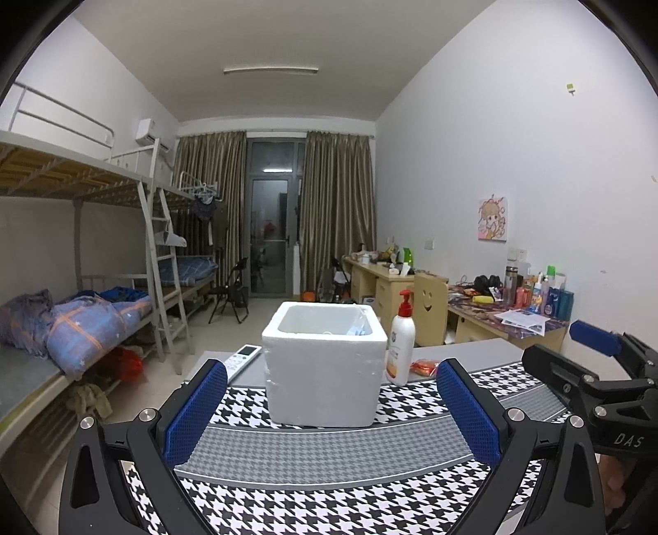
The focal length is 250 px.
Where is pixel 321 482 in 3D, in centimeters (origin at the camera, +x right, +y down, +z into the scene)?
(-1.2, 24.8, 25.1)

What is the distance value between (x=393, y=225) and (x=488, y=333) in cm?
256.9

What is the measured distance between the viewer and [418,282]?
56.89 inches

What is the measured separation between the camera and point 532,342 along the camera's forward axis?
77.4 centimetres

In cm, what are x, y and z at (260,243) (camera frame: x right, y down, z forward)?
(-112.9, -69.0, 393.4)

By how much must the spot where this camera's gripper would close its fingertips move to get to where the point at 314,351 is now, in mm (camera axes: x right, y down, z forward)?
(-22, 53, 201)

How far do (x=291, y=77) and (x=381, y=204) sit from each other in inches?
90.94

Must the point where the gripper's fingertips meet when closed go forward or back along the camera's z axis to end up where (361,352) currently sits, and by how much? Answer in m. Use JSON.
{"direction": "forward", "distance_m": 0.202}

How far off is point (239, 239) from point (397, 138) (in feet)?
9.024

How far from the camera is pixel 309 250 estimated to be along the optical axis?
3.840 meters

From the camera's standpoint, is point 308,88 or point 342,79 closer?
point 342,79

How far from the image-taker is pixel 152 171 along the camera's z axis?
4.751 ft

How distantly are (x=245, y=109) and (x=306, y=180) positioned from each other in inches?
64.07

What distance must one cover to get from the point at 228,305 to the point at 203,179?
2.047 meters

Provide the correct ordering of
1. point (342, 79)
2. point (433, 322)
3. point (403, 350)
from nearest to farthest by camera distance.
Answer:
point (403, 350) < point (433, 322) < point (342, 79)

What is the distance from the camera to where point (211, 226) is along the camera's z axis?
10.276 feet

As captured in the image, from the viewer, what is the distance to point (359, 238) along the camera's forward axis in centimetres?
396.4

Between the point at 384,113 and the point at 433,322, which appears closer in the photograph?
the point at 433,322

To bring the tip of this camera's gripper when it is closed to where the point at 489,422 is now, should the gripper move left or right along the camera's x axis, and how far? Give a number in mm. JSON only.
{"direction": "right", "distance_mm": 53}

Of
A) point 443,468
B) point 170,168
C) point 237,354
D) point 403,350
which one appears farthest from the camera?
point 170,168

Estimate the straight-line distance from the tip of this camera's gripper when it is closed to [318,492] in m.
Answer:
0.240

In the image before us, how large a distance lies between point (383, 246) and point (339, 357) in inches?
136.43

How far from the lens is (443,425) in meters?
0.351

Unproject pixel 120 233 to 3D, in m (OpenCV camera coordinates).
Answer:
(-2.462, -0.617, 2.148)

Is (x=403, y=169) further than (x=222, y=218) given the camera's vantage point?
No

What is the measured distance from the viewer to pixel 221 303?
11.184ft

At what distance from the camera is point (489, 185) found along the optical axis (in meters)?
1.456
